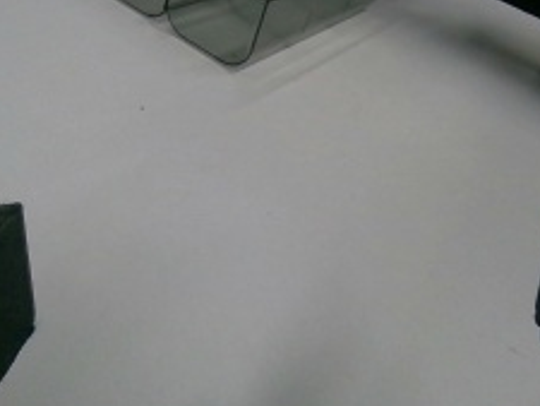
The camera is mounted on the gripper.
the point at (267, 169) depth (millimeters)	240
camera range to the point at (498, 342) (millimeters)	209
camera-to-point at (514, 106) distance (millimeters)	368
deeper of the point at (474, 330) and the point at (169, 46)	point at (169, 46)
